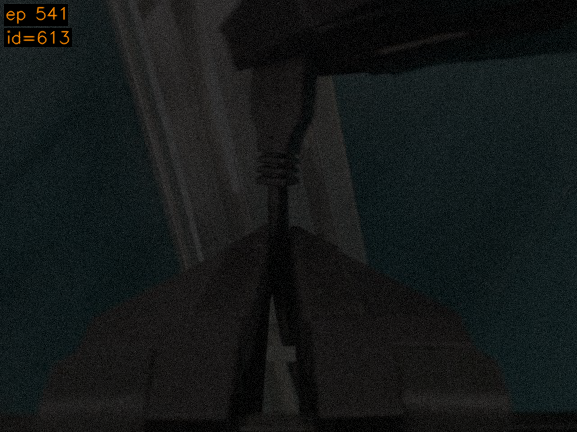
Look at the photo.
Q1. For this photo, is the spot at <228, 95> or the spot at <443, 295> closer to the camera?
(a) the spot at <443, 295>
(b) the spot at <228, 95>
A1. (b)

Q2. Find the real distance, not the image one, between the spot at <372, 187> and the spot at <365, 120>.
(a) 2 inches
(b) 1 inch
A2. (b)

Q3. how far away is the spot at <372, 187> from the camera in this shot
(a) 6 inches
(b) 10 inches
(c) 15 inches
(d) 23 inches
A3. (b)

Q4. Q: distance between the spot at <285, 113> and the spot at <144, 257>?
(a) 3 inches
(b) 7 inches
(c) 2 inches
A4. (a)

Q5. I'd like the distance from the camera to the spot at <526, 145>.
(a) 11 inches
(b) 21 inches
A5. (a)

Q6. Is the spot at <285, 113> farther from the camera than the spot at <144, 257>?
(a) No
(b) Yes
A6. (a)

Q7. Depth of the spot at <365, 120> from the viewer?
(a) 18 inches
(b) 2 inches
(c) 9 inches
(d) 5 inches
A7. (c)

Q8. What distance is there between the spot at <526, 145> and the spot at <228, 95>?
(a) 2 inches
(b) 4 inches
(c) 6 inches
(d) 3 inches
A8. (c)

